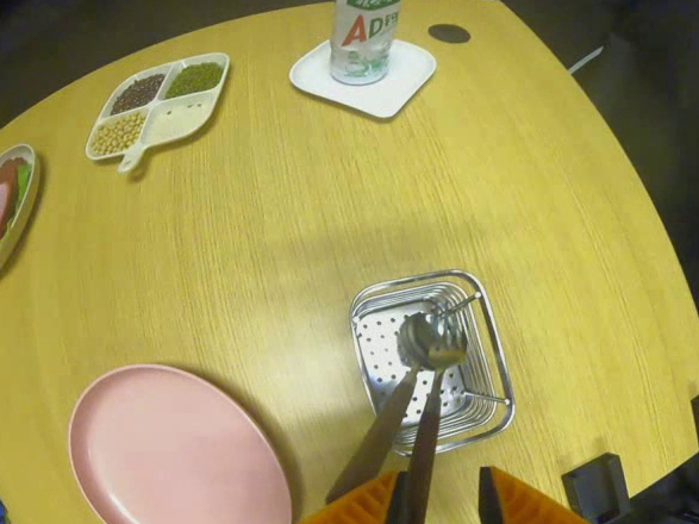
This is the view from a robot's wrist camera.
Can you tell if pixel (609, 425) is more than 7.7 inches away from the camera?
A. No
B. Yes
B
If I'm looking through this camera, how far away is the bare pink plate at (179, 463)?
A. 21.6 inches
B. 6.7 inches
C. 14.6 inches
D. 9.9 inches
D
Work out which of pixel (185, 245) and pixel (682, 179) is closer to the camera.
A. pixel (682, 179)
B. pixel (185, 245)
B
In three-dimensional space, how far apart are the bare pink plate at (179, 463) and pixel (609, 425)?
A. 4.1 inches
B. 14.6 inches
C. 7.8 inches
B
